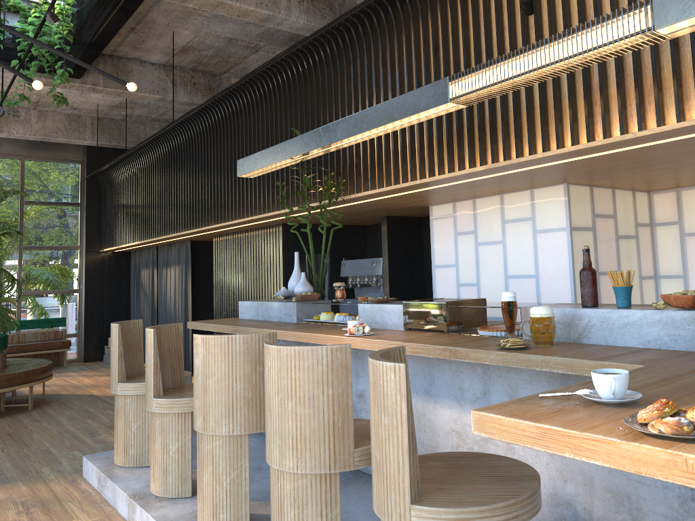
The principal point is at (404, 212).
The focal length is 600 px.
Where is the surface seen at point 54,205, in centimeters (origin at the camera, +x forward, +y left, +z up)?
(1118, 650, 12)

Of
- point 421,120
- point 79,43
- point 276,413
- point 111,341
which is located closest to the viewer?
point 276,413

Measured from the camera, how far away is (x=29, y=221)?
1090cm

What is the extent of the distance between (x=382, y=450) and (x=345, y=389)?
53 cm

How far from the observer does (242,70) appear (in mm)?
8864

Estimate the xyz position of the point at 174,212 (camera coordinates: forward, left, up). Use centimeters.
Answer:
(843, 323, 0)

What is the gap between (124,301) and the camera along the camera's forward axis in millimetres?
11563

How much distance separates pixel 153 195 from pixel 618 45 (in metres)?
8.11

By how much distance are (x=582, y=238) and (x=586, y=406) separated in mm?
3414

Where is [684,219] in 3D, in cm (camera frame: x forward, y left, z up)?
(519, -241, -6)

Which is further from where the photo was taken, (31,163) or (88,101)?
(31,163)

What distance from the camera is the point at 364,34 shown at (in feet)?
16.3

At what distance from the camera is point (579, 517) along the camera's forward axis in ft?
8.55

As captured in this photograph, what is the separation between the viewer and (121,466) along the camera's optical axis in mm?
4138

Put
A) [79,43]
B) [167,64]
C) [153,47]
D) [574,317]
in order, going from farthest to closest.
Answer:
[167,64] > [153,47] > [79,43] > [574,317]

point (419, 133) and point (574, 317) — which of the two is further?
point (419, 133)

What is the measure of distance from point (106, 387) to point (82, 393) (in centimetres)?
37

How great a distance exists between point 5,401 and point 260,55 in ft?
18.0

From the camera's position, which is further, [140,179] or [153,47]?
[140,179]

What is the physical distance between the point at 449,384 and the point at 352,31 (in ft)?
10.2

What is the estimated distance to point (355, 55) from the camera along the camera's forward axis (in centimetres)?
514

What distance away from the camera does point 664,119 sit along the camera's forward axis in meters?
3.03

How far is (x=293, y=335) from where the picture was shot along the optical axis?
375 cm
